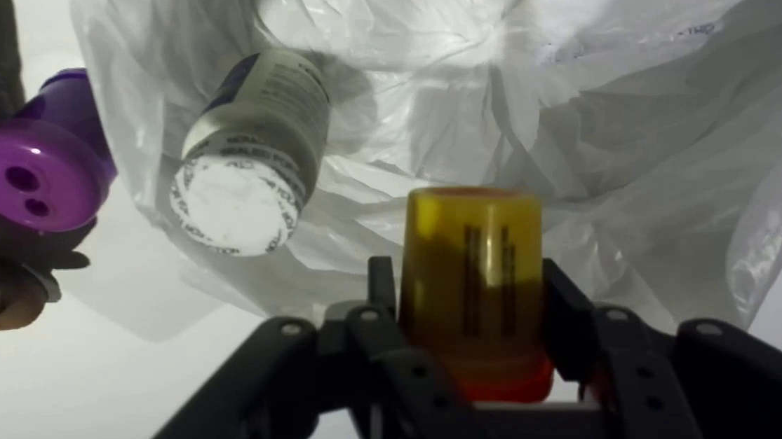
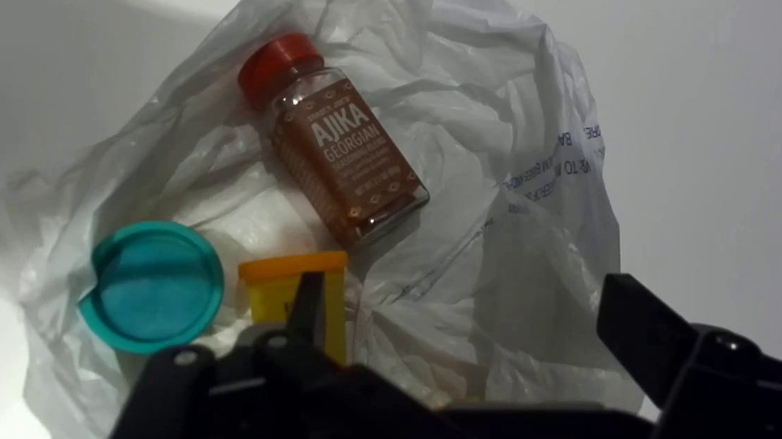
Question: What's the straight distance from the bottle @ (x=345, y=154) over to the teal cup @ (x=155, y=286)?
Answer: About 3.8 inches apart.

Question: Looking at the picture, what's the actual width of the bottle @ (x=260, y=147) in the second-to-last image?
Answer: About 1.7 inches, judging by the image.

